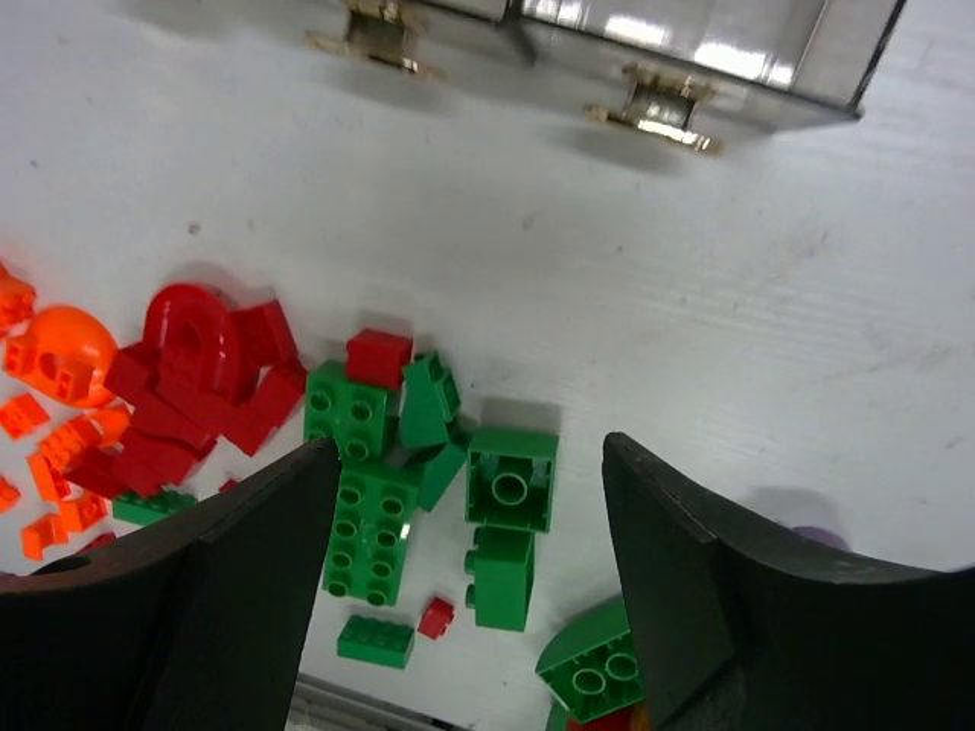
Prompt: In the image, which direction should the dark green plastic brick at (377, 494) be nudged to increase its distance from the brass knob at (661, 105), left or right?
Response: left

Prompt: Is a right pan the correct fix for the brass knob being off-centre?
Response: yes

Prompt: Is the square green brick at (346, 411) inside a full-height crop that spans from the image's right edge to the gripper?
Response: no

